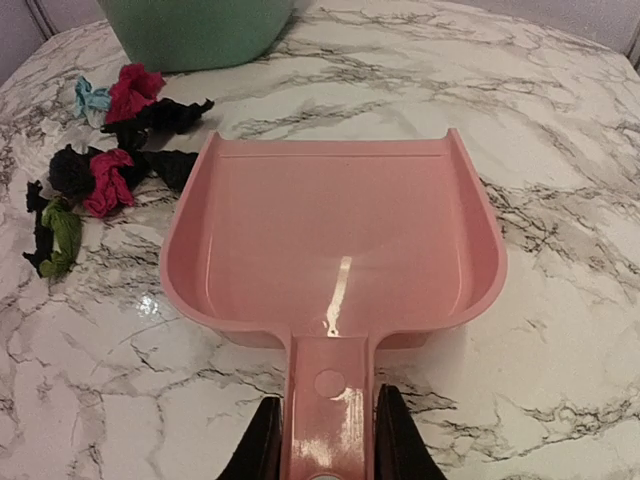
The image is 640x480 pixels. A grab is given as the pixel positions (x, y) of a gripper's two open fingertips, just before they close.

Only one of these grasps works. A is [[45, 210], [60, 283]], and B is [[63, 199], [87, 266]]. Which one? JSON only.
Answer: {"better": "A", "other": "slips"}

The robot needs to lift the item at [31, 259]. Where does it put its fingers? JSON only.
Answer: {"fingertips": [[30, 241], [83, 245]]}

